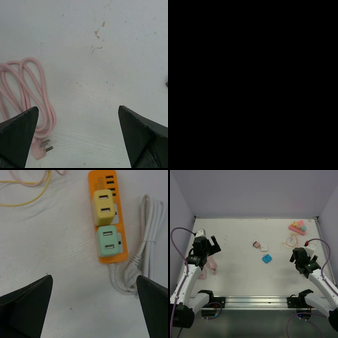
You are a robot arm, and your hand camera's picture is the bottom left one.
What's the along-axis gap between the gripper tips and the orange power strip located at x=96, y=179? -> 0.175 m
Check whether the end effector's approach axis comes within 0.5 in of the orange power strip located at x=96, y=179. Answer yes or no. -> No
